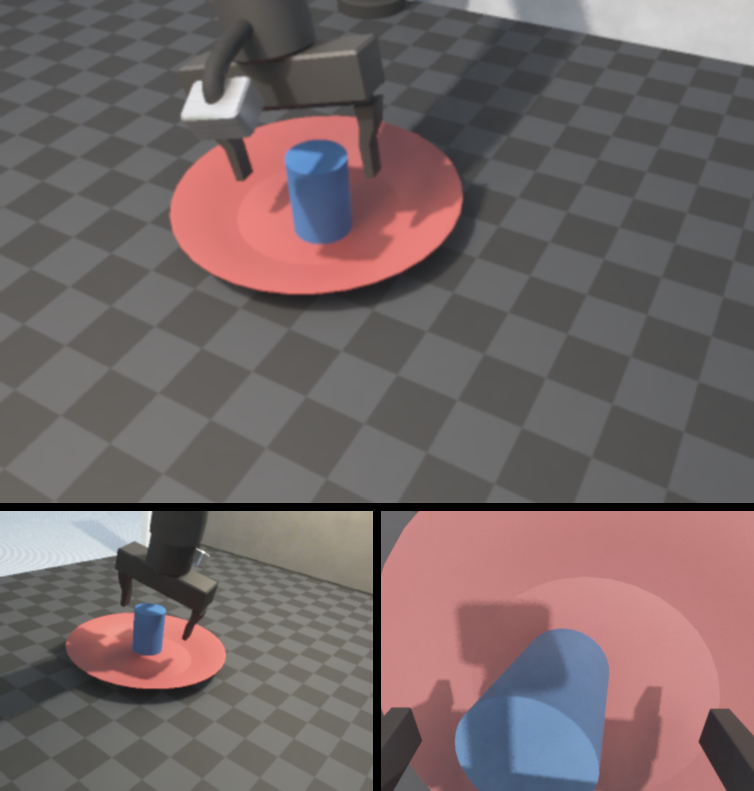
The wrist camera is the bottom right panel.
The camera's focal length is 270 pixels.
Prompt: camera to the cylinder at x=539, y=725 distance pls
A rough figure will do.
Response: It's roughly 3 in from the lens.

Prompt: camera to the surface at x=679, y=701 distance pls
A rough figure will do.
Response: It's roughly 6 in from the lens.

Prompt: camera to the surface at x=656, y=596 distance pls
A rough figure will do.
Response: It's roughly 5 in from the lens.

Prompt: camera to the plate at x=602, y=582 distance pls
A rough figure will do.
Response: It's roughly 5 in from the lens.

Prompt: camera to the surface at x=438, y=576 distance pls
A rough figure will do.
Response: It's roughly 5 in from the lens.

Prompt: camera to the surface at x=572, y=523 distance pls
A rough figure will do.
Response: It's roughly 4 in from the lens.

